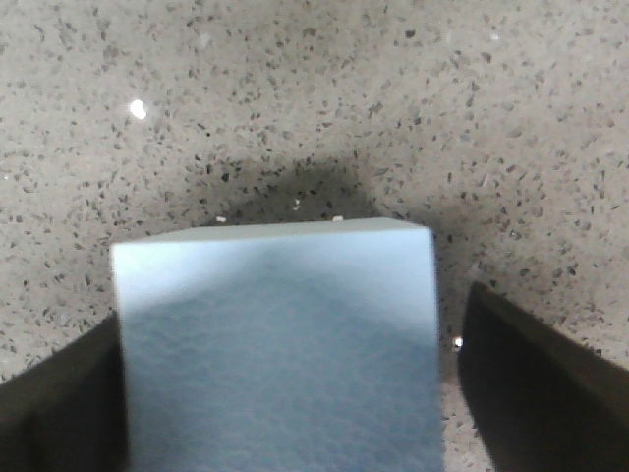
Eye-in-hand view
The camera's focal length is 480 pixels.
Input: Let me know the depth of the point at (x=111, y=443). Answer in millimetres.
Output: It's 86 mm away.
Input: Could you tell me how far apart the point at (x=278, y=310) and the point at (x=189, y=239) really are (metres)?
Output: Estimated: 0.023 m.
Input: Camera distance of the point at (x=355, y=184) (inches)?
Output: It's roughly 5.9 in from the lens.
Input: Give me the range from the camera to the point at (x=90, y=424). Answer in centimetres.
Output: Around 7.8 cm.
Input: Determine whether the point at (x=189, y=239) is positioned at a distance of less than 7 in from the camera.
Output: Yep.
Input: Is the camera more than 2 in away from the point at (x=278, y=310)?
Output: Yep.
